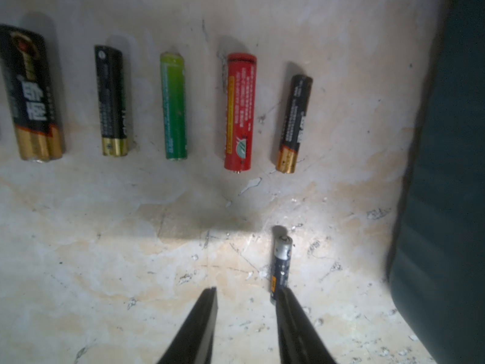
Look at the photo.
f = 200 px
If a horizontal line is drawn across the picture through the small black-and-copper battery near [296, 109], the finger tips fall below it.
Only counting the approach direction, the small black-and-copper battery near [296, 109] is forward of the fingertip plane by 4 centimeters.
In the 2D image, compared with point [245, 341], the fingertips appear higher.
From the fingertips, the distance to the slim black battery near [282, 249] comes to 3 centimeters.
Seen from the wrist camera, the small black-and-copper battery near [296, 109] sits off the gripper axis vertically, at 7 centimeters up.
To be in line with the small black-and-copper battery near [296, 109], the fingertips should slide 2 centimeters to the right.
